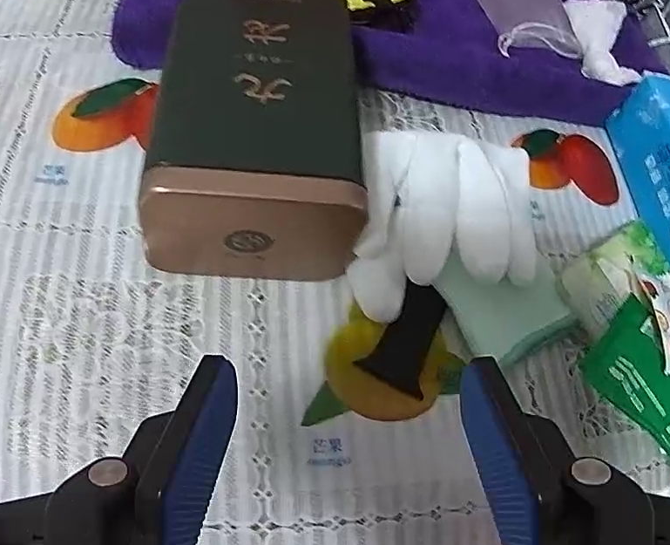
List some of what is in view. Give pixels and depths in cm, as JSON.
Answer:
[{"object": "black strap", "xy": [402, 334], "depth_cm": 23.0}, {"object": "purple towel", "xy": [444, 66], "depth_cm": 26.8}, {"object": "dark tin", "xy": [258, 133], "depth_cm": 18.0}]

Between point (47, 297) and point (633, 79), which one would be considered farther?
point (633, 79)

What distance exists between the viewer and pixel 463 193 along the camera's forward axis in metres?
0.228

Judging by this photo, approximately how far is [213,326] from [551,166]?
0.213 metres

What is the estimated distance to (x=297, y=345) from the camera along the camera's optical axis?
8.57 inches

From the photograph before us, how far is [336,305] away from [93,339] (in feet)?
0.337

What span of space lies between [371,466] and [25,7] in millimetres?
316

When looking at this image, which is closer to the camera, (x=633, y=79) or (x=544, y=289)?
(x=544, y=289)

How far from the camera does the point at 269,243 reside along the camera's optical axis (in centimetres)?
19.8

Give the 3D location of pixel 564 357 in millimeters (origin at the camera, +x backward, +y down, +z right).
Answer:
(-243, 43, 111)

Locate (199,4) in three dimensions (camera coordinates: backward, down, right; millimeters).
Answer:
(-202, -112, -58)

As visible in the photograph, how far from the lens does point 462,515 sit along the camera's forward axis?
20.1cm

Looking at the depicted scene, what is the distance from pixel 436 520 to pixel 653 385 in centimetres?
11.3

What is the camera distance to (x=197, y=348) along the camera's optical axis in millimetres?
208

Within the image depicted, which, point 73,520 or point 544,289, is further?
point 544,289

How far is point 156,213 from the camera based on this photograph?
0.174 m

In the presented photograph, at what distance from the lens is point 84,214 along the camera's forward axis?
0.717 ft

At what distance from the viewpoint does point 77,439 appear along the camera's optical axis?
179 mm
